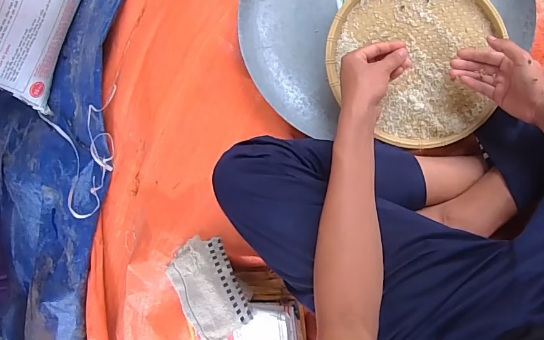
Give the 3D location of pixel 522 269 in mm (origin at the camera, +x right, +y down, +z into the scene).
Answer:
(261, 107, 335)

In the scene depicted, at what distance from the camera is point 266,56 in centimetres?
64.9

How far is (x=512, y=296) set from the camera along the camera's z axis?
0.32 m

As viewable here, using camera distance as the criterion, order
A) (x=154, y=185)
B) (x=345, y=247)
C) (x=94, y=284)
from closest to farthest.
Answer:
(x=345, y=247) → (x=154, y=185) → (x=94, y=284)

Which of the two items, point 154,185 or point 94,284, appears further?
point 94,284

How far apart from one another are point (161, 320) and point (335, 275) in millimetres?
556

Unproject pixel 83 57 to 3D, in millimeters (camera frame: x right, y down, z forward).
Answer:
(-492, -276, 861)

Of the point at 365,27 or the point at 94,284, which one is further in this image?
the point at 94,284

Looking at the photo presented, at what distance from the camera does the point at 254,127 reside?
688mm

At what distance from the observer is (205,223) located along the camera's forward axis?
71.3cm

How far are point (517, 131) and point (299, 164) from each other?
0.32 metres

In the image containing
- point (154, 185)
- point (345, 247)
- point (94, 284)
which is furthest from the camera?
point (94, 284)

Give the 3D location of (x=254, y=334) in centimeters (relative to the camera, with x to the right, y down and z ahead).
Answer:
(-4.3, 27.8, 62.5)

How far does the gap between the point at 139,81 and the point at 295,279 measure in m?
0.58

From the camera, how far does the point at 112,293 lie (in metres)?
0.91

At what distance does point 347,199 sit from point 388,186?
0.383 ft

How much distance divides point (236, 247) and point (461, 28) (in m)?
0.52

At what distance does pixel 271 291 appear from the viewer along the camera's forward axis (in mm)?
672

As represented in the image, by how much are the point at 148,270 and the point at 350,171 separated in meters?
0.54

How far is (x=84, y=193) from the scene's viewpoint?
2.851ft

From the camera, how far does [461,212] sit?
47.8 centimetres

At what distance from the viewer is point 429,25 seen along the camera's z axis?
1.650ft
